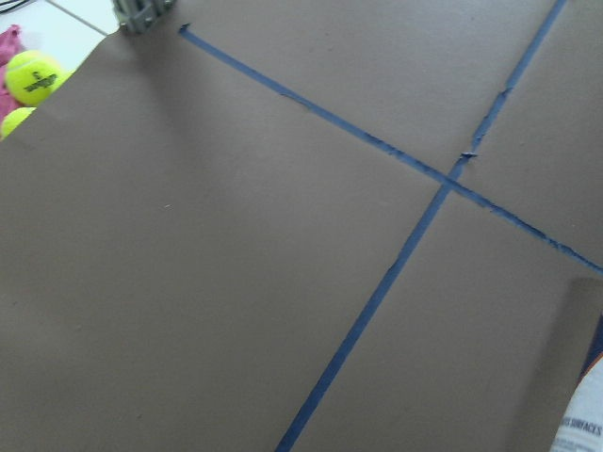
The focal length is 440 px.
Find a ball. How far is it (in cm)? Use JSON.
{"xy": [32, 72], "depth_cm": 53.1}
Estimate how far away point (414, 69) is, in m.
0.475
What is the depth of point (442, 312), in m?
0.381
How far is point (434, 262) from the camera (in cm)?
39.7
